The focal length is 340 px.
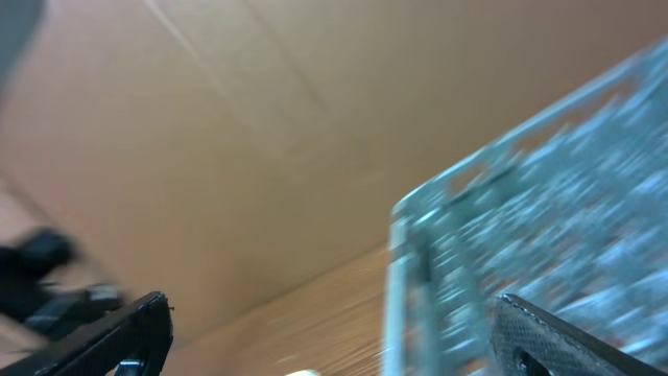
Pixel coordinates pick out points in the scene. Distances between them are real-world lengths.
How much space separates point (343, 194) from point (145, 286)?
63.7cm

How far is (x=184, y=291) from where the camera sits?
88.7cm

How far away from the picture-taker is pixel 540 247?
373 mm

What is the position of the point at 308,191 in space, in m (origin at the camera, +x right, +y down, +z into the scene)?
(-0.045, 0.010, 0.684)

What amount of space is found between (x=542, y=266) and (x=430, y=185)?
18.6 centimetres

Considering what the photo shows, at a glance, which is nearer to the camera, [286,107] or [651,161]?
[651,161]

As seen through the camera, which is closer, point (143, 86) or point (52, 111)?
point (143, 86)

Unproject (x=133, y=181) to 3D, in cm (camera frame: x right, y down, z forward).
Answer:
(-45.4, -1.2, 77.3)

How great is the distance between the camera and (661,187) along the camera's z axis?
0.329 m

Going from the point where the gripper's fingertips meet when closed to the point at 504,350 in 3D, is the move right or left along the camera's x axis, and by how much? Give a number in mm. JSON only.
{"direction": "right", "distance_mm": 46}

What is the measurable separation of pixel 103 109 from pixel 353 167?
0.542 m

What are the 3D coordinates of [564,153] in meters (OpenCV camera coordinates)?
(0.293, -0.042, 0.422)

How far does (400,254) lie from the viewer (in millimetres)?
392

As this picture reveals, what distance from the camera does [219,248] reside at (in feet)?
2.611

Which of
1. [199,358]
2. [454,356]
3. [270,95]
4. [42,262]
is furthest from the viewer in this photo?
[199,358]

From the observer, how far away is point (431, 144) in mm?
593

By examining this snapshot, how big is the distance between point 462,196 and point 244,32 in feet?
1.482

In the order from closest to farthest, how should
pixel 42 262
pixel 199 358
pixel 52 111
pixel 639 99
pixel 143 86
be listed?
pixel 639 99 → pixel 42 262 → pixel 143 86 → pixel 52 111 → pixel 199 358

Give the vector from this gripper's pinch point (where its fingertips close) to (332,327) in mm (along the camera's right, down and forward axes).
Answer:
(3, 194, 455)

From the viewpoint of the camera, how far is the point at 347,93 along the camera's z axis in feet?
1.938

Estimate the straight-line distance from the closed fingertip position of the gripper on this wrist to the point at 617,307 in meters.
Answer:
0.290

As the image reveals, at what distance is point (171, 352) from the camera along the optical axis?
3.341 ft

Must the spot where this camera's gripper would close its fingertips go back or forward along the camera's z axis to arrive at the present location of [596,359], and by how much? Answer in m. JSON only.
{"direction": "back", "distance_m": 0.035}

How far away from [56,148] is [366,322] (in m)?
0.802

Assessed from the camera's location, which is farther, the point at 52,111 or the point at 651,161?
the point at 52,111

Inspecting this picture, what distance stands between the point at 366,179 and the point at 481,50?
0.285m

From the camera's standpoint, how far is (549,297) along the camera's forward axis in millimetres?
318
